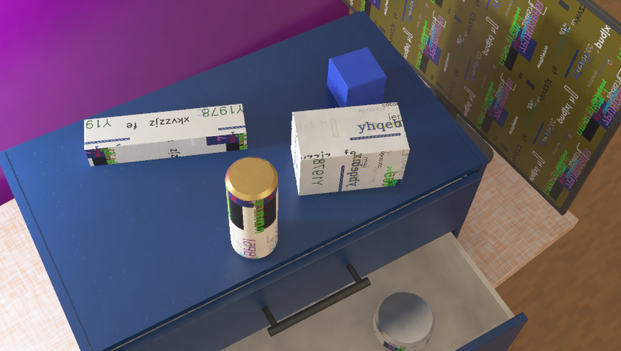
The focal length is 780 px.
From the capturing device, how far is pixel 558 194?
1226 millimetres

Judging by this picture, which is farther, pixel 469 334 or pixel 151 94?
pixel 469 334

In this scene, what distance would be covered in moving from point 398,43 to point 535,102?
32.4cm

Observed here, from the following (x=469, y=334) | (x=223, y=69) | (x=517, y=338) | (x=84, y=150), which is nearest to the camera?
(x=84, y=150)

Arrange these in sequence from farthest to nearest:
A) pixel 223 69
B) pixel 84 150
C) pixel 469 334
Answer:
pixel 469 334
pixel 223 69
pixel 84 150

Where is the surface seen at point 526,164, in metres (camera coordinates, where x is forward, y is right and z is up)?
(1.259, 0.350, 0.018)

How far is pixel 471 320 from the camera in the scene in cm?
113.2

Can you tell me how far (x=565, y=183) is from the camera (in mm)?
1198

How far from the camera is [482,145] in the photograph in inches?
58.20

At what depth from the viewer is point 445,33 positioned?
126.7 centimetres

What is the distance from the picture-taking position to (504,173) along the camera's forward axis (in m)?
1.46

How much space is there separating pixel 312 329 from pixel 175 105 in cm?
37.7

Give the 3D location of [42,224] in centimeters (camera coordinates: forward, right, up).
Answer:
(89.3, -30.8, -5.6)

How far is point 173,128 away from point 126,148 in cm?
6.0

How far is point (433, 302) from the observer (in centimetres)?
114.5

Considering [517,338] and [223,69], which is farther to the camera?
[517,338]

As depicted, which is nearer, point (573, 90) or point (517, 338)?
point (573, 90)

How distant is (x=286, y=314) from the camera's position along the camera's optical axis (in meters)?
0.98

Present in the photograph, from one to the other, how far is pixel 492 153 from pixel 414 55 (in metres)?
0.25

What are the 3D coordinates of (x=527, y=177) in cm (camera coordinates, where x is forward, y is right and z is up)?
(127.4, 35.7, -0.3)

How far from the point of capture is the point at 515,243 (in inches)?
54.09

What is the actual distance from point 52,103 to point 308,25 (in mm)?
577

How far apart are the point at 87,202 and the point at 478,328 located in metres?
0.58
